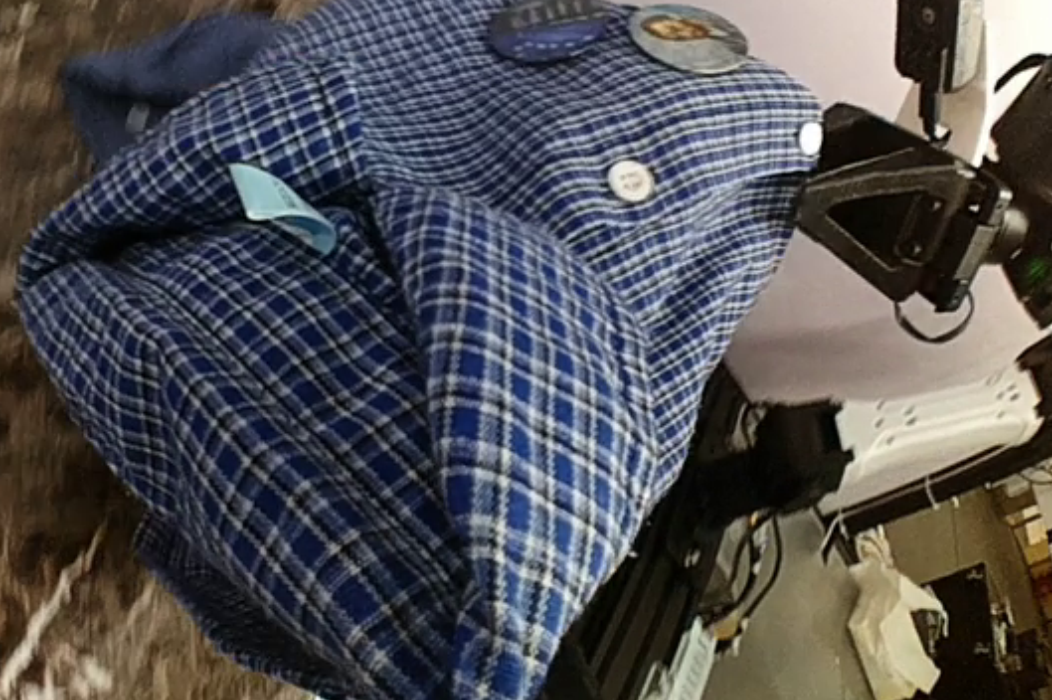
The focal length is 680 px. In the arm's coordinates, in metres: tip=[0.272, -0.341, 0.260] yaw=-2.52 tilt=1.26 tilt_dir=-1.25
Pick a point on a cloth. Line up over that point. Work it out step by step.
Cloth: pixel (462, 474)
Going straight down, the gripper lands at: (115, 681)
Error right in the picture ≈ -0.012 m (measured parallel to the ground, though from here the point appears right of the landing spot)
Error up in the picture ≈ 0.021 m
Picture right, in the arm's axes = (cos(yaw), sin(yaw)) = (cos(-2.52), sin(-2.52)) = (-0.813, -0.582)
Picture up, in the arm's axes = (-sin(yaw), cos(yaw)) = (0.582, -0.813)
Move = error right × picture right + error up × picture up = -0.012 × (-0.813, -0.582) + 0.021 × (0.582, -0.813) = (0.022, -0.010) m
New position = tip + move = (0.272, -0.341) + (0.022, -0.010) = (0.294, -0.351) m
Length of the move = √(0.022² + (-0.010)²) = 0.024 m
Lined up to begin with (within 0.02 m)? 0.024 ≥ 0.02, so no
